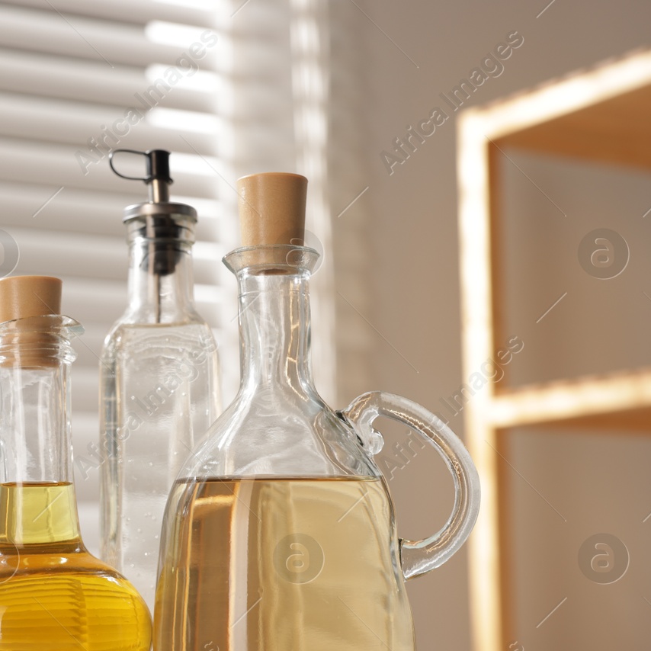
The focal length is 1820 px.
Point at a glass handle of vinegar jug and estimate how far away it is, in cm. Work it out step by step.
Pixel: (454, 461)
Endpoints: (388, 392), (454, 551)
Span in pixels = √((454 - 388)² + (551 - 392)²) = 172 px
Real span ≈ 7.5 cm
Distance from the camera = focal length × real span / span in pixels = 1820 × 7.5 / 172 = 79.4 cm
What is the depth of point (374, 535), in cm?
76.1
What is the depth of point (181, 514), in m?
0.773
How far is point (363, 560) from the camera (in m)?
0.754
